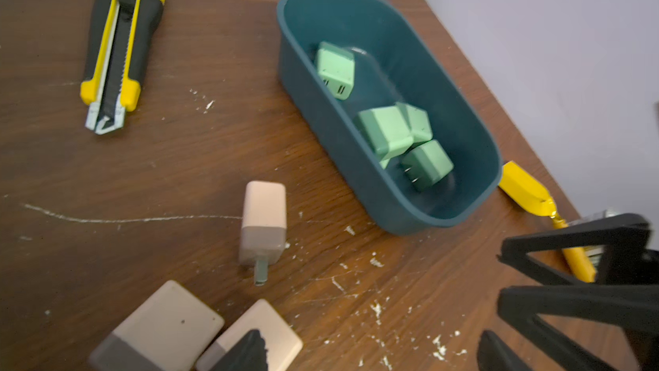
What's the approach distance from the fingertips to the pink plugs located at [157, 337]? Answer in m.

0.026

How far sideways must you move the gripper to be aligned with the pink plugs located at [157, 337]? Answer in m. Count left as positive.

+0.109

